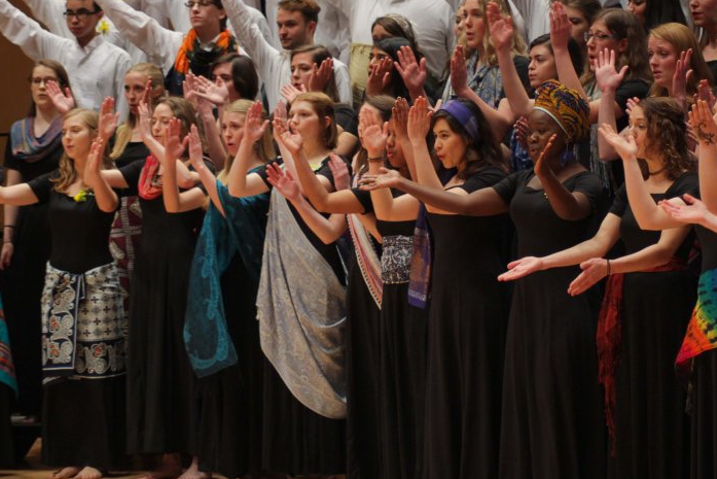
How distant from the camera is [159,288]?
12.1m

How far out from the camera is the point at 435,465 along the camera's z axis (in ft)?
32.7

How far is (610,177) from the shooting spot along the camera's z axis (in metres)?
10.2

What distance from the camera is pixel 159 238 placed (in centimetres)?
1211

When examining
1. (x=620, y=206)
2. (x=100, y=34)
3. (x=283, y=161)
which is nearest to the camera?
(x=620, y=206)

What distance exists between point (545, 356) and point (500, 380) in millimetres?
568

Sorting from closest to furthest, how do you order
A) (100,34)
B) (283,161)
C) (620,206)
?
(620,206), (283,161), (100,34)

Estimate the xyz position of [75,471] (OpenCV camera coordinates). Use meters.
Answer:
(-1.11, 0.91, 12.51)

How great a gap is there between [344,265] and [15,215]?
2.47 metres

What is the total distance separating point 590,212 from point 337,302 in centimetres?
214

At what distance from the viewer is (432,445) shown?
999cm

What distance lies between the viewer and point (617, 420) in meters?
9.23

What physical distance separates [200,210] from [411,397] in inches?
74.6

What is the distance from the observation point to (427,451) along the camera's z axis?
32.8ft

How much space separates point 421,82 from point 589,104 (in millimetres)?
811

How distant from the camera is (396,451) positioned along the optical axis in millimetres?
10622

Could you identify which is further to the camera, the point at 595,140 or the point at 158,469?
the point at 158,469

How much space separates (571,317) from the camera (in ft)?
31.0

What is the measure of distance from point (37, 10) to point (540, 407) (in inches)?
277

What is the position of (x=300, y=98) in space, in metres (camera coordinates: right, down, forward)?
(-0.20, -0.49, 11.14)

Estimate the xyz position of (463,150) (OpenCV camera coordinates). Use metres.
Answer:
(0.33, -0.28, 10.09)

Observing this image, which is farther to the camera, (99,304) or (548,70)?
(99,304)

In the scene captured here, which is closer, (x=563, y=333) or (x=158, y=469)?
(x=563, y=333)
